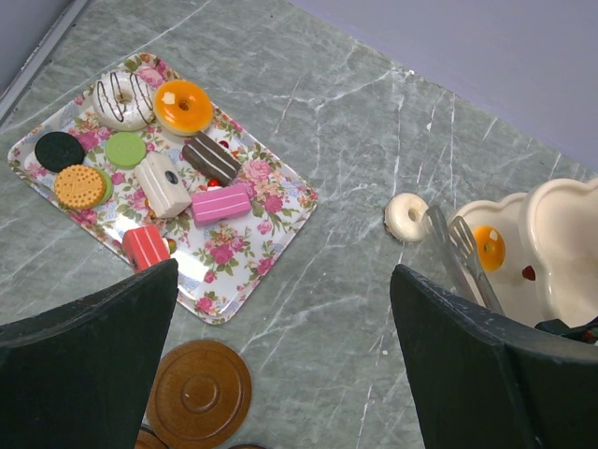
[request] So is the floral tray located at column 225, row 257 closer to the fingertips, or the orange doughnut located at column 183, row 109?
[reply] the floral tray
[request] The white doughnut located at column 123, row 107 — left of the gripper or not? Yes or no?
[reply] yes
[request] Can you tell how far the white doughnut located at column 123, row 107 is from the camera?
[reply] approximately 41cm
